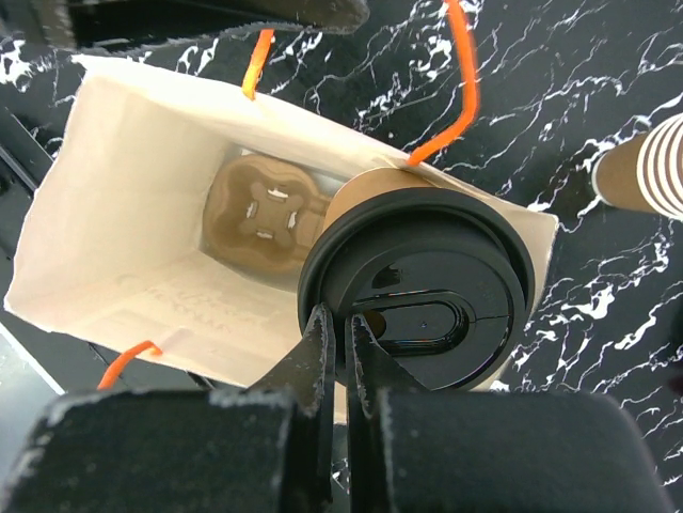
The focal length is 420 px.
Please report the distance between the lens and point (86, 99). I need it in centimeters. Reply in plain English.
It's about 18.7 centimetres away.
Please report the distance between the lens and point (567, 207). I need it in centimeters. Reply in plain English.
It's about 43.7 centimetres away.
Please report the distance between the lens and point (291, 175). I need it in centimeters. Reply in plain English.
It's about 41.9 centimetres away.
